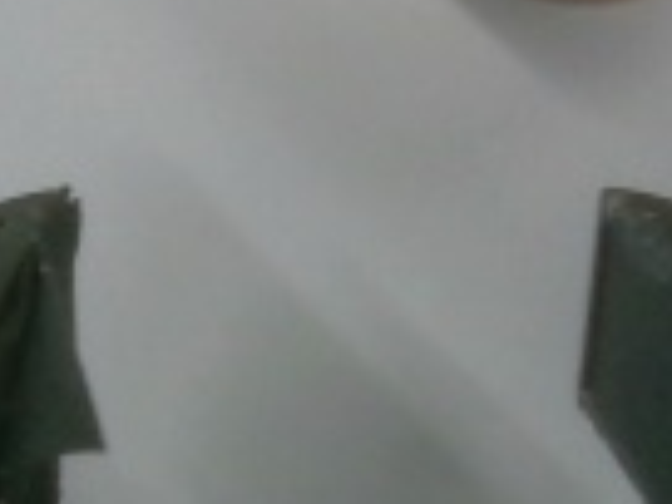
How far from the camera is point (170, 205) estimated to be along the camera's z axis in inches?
5.29

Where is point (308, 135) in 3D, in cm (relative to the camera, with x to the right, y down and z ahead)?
(-0.4, -1.5, 14.0)

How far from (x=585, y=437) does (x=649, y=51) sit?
0.180 ft

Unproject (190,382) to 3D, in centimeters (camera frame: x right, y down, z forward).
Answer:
(-1.8, 1.5, 12.7)

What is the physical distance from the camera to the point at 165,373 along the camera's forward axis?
127mm

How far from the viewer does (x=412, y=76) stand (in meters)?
0.145

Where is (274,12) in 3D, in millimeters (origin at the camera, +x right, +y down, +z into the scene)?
(-9, -33, 146)

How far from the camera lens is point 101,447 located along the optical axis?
12.2 cm

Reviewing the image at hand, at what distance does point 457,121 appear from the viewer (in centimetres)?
14.4

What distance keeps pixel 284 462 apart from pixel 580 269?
0.147 ft

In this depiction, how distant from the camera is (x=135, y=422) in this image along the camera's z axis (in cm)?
12.5

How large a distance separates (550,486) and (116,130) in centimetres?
6.9

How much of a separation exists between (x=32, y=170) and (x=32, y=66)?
0.015 metres

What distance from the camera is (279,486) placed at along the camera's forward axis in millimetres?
125

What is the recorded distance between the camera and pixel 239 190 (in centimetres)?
13.6

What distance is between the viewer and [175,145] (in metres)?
0.137
